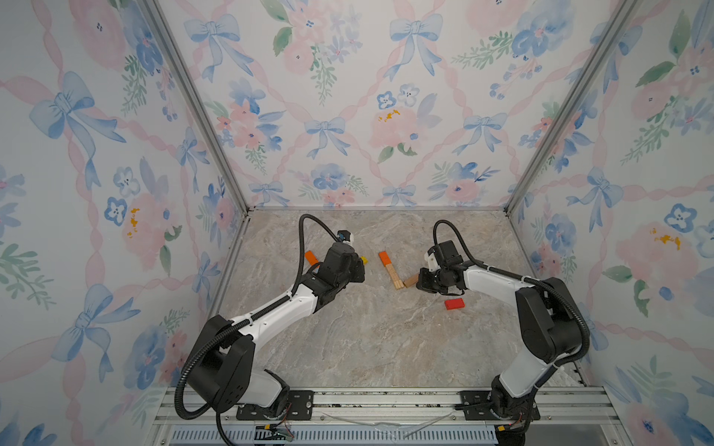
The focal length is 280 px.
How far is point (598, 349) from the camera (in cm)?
80.8
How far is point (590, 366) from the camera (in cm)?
84.1
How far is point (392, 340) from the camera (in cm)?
87.6
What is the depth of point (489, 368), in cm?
82.4
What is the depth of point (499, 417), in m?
0.729
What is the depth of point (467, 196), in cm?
122.6
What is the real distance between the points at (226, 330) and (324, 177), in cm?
82.0
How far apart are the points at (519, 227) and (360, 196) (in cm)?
70.8
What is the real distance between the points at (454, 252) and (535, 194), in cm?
58.3
